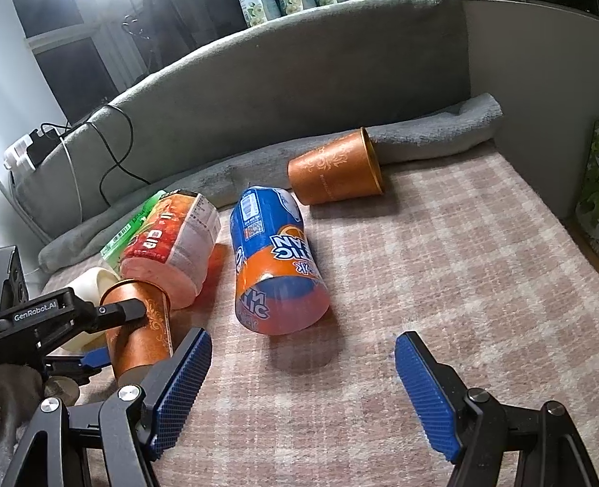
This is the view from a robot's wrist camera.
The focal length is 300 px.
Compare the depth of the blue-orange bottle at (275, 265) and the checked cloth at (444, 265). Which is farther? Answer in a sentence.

Comparing how far the blue-orange bottle at (275, 265) and the checked cloth at (444, 265) are from the camera, the farther is the checked cloth.

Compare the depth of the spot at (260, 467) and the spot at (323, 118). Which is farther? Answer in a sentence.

Comparing how far the spot at (260, 467) and the spot at (323, 118) are from the camera, the farther is the spot at (323, 118).

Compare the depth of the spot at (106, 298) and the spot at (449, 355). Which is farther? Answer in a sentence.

Comparing how far the spot at (106, 298) and the spot at (449, 355) are from the camera, the farther is the spot at (106, 298).

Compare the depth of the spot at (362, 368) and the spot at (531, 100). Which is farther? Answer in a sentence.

Comparing how far the spot at (362, 368) and the spot at (531, 100) are from the camera, the farther is the spot at (531, 100).

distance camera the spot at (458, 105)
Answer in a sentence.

Looking through the camera, the spot at (458, 105) is about 31.1 cm away.

